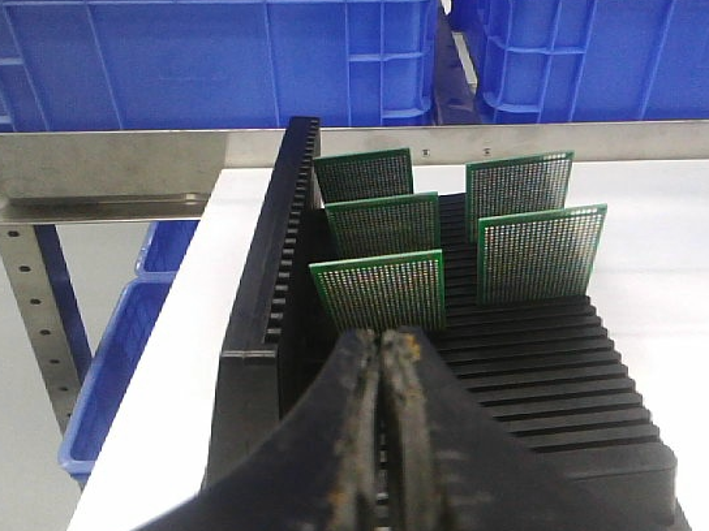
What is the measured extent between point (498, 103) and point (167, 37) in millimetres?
290

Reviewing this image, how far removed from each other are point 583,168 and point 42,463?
111.4 centimetres

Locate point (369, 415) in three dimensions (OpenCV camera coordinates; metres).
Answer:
(0.002, 0.023, 0.101)

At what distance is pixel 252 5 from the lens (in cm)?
50.1

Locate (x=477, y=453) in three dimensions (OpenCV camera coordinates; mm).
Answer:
(14, 22, 76)

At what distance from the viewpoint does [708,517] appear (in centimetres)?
27.7

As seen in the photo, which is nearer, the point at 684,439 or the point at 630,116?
the point at 684,439

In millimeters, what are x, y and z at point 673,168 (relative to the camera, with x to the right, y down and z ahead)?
(287, -87, 565)

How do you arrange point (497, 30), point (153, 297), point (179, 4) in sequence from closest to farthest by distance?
point (179, 4)
point (497, 30)
point (153, 297)

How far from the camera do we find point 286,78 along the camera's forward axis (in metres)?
0.547

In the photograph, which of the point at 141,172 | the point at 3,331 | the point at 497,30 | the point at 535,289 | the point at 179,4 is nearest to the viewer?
the point at 535,289

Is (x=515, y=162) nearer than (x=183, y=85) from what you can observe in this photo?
Yes

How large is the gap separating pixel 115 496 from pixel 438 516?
26.7cm

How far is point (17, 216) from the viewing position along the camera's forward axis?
0.634 meters

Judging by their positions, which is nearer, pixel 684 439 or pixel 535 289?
pixel 684 439

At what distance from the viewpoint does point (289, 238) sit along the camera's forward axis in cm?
29.4

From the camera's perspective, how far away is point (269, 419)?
0.229m

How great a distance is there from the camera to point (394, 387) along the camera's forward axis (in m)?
0.103

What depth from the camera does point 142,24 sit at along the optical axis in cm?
51.3

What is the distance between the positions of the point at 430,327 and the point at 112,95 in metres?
0.374

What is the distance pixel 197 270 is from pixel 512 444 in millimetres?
392

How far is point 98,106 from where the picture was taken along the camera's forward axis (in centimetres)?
56.3

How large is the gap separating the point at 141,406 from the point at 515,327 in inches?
7.89
